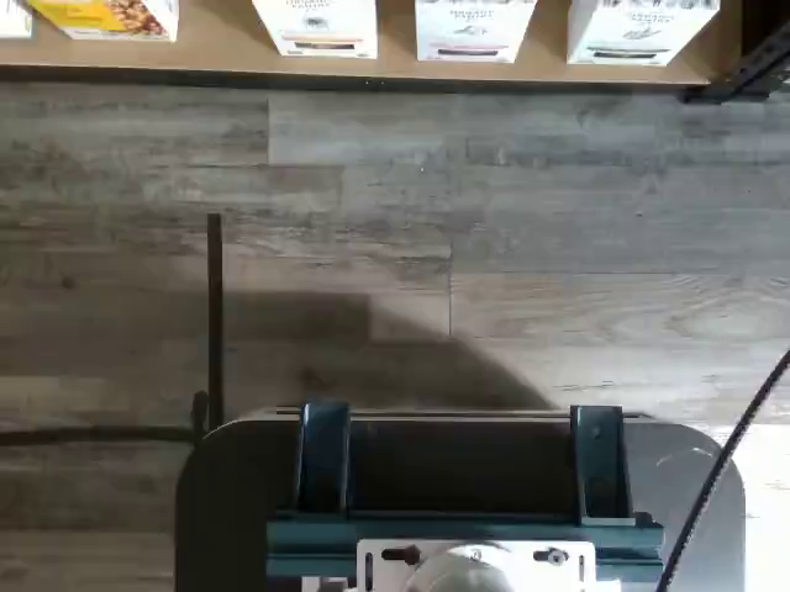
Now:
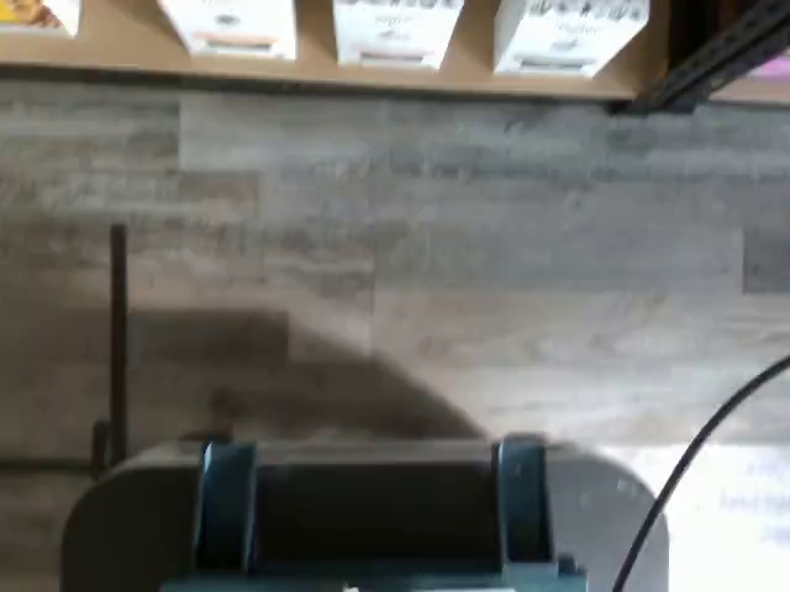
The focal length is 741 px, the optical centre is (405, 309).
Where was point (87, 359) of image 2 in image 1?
[186, 339]
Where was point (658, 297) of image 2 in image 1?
[733, 280]
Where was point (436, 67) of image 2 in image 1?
[511, 60]
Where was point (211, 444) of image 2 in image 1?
[309, 403]
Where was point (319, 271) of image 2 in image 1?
[398, 257]
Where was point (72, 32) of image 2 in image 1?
[172, 39]
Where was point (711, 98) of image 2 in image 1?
[786, 82]
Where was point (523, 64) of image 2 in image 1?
[597, 55]
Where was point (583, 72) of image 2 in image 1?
[656, 60]
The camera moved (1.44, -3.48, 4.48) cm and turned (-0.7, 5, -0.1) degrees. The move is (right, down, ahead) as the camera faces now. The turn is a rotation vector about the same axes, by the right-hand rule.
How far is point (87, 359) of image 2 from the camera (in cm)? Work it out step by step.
Match in image 1: (186, 339)
Lens distortion: small
Corrected for the turn = (186, 339) rotated by (0.7, -5, 0.1) degrees = (114, 330)
Parallax in y = 330 - 359 = -29 px
Pixels from centre = 330 - 309 = 21 px
Depth = (focal length · move down - pixels from centre · move ahead) / parallax = (741 · (-3.48) - 21 · 4.48) / (-29) = (-2578.68 - 94.08) / (-29) = -2672.76 / (-29) = 92.2 cm
